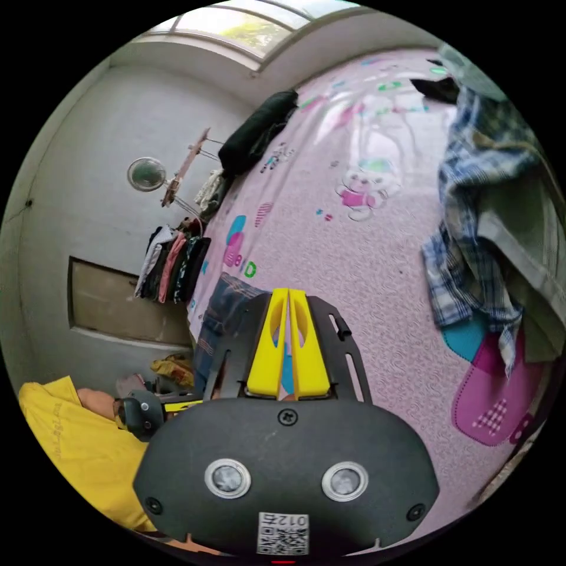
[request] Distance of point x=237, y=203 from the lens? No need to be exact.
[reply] 69 centimeters
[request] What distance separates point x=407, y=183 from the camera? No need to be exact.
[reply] 18 centimeters
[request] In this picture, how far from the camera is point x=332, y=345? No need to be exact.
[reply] 7 centimeters
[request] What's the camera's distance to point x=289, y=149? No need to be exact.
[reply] 47 centimeters
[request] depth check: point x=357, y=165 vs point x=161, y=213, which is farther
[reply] point x=161, y=213
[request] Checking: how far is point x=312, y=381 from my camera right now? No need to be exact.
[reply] 6 centimeters
